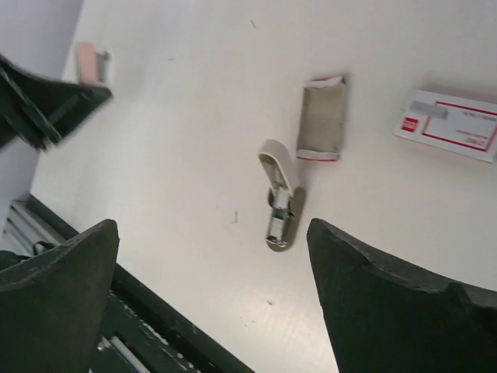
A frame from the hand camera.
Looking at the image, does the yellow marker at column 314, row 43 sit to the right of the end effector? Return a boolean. can't see any yellow marker
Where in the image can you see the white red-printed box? column 457, row 124
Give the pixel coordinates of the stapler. column 279, row 198
